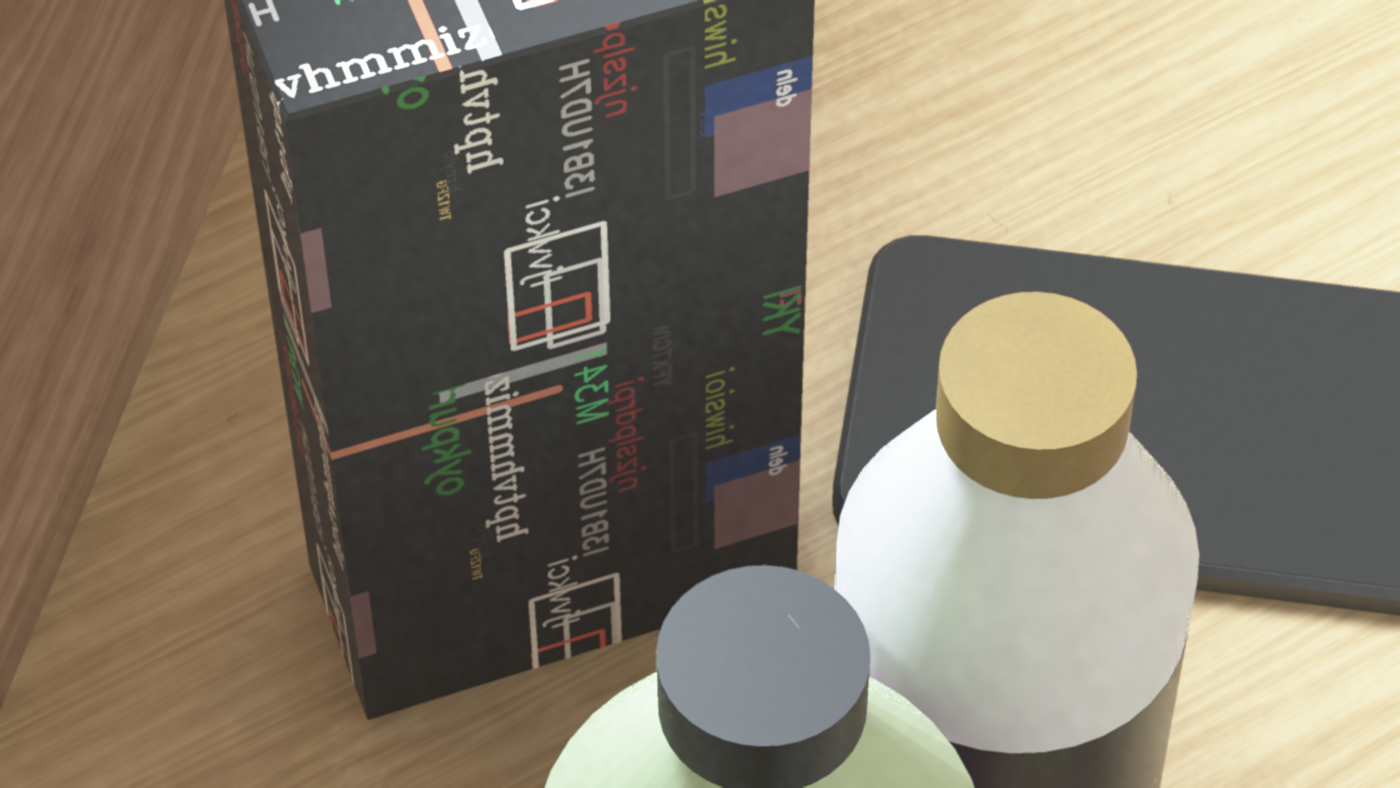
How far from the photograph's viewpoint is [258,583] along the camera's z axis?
749 mm

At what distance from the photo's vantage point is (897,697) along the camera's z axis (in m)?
0.586

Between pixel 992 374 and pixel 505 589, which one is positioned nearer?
pixel 992 374

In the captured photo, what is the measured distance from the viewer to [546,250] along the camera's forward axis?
2.091 feet

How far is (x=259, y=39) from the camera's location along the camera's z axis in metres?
0.599

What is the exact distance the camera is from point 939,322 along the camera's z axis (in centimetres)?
77.7

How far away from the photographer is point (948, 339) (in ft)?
1.922

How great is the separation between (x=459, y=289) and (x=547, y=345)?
2.6 centimetres

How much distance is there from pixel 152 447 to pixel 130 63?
9.1 centimetres

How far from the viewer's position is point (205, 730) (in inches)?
28.70

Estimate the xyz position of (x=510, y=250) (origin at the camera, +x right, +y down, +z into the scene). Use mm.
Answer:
(-31, -24, 634)

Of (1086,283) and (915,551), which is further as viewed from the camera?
(1086,283)

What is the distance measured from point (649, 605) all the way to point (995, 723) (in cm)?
13.7

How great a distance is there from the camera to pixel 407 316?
25.11 inches

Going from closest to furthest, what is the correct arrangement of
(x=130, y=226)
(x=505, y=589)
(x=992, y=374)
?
(x=992, y=374)
(x=505, y=589)
(x=130, y=226)

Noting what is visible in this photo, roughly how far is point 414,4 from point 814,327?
0.662ft

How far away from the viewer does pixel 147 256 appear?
778 mm

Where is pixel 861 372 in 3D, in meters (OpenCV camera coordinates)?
(0.032, -0.004, 0.769)

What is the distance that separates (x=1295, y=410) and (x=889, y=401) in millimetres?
81

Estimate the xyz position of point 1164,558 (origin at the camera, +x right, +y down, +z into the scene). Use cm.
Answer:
(7.4, 2.6, 60.7)

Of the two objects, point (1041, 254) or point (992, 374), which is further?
point (1041, 254)

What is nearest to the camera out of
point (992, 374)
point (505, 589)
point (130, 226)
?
point (992, 374)
